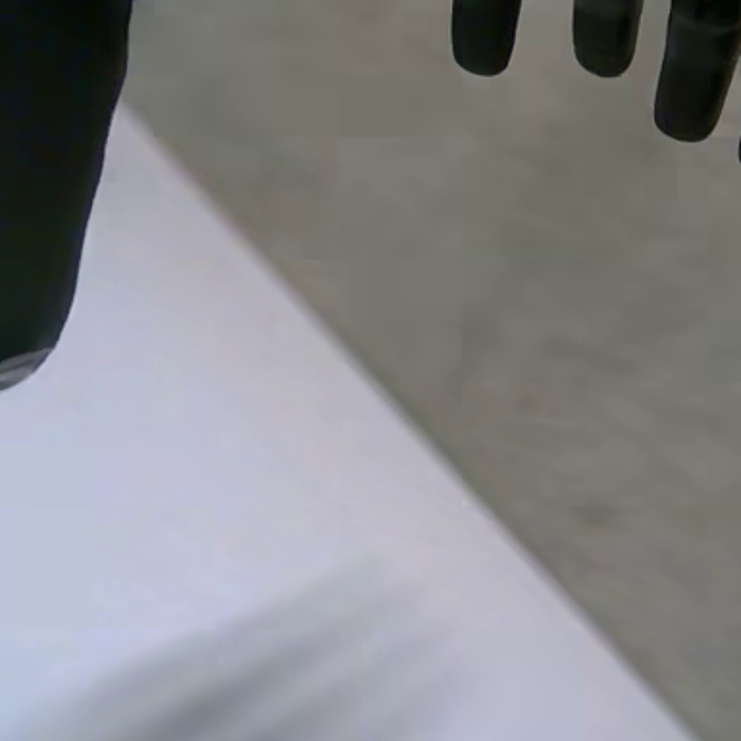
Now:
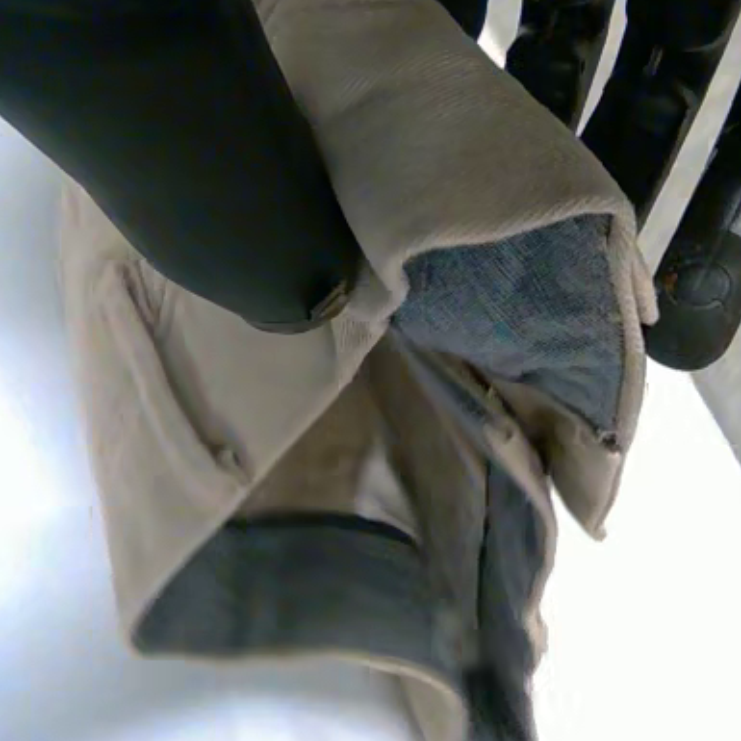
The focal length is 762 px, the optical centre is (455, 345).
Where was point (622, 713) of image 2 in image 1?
out of view
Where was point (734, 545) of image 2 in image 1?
[520, 634]
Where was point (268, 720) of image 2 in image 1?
out of view
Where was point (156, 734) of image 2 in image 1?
out of view
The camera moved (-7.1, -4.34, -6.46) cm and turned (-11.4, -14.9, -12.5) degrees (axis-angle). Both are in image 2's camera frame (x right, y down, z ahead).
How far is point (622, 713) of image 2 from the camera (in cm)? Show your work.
Same point in image 1: out of view, so can't triangulate
Estimated depth ≈ 41.8 cm
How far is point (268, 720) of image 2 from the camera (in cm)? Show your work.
Same point in image 1: out of view, so can't triangulate
Estimated depth ≈ 29.2 cm
